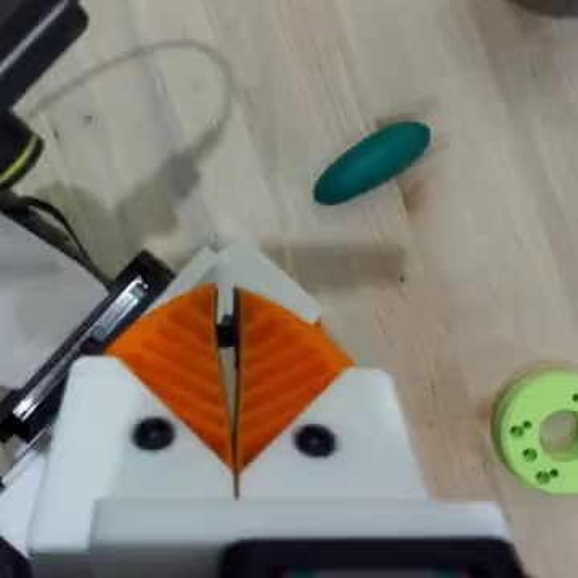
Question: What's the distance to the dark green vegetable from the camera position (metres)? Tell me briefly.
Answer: Around 0.406m.

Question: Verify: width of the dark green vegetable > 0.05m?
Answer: nope

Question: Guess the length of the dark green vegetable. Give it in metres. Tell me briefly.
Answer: close to 0.092m

